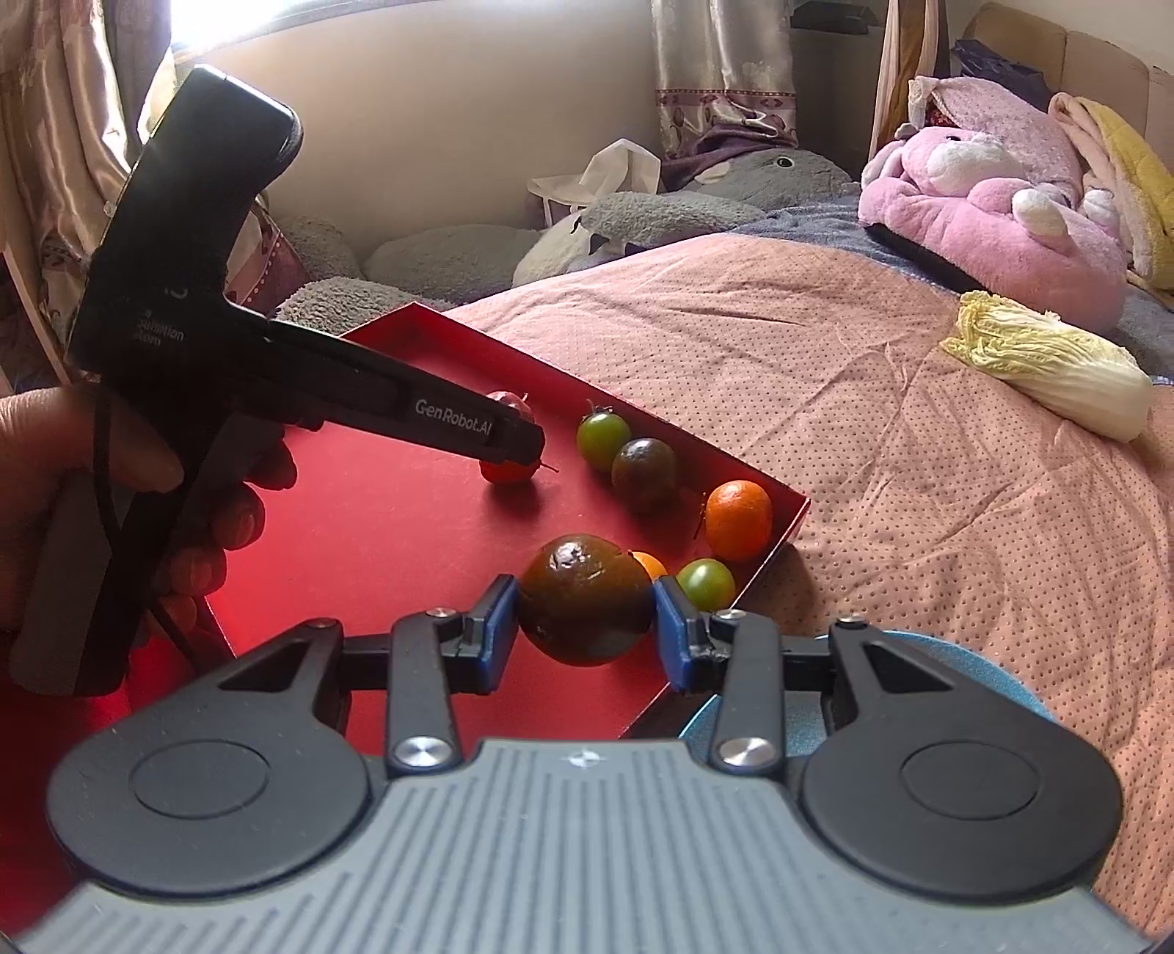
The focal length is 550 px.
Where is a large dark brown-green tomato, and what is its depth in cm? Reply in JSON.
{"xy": [585, 599], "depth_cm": 12.6}
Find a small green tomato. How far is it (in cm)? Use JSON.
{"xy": [706, 583], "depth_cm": 22.3}
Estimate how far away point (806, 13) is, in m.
1.159
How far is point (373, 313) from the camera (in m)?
0.827
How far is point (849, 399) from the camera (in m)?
0.357
